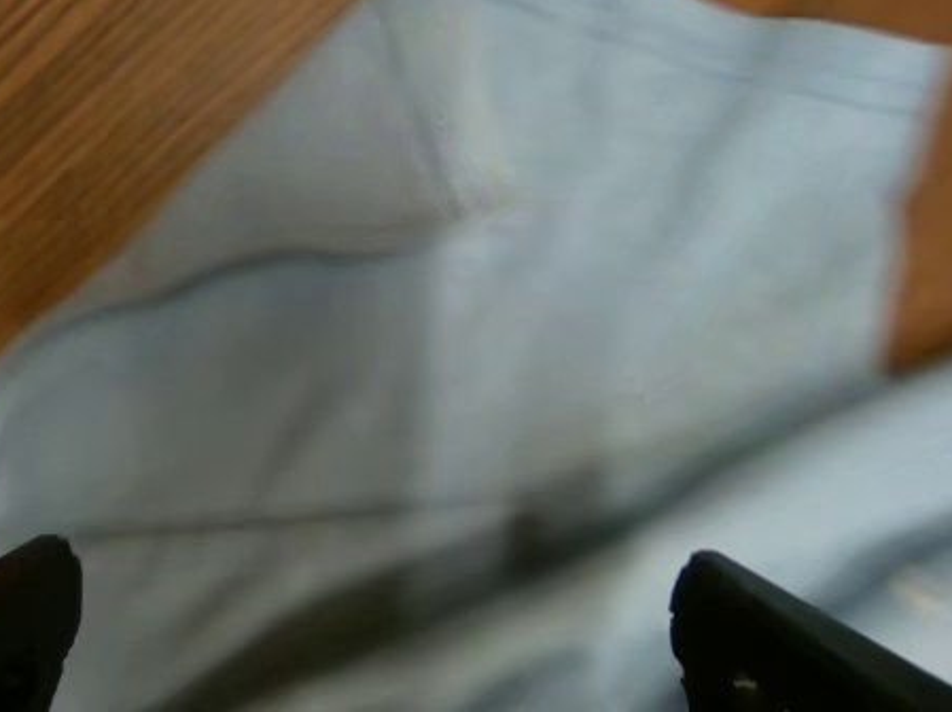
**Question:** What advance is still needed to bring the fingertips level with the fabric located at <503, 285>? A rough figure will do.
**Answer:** 9 cm forward.

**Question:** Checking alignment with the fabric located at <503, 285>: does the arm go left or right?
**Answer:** I'm going with right.

